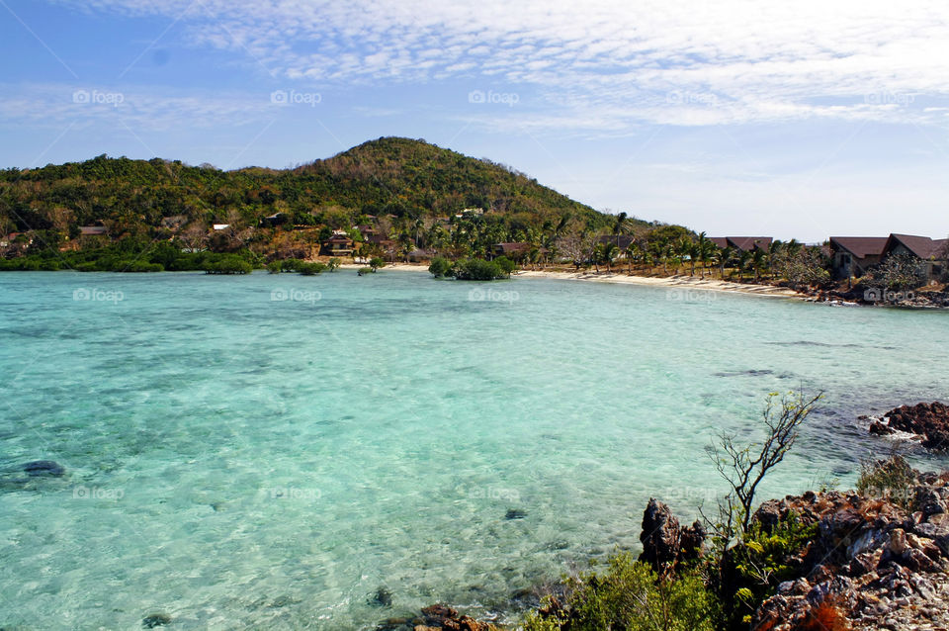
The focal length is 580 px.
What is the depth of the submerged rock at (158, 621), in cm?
643.0
